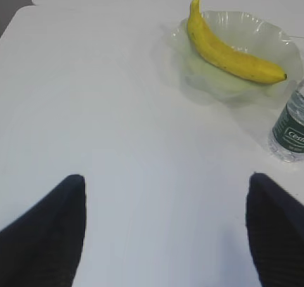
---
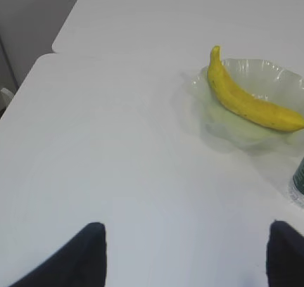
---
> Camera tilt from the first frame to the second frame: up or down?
up
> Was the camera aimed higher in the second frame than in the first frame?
yes
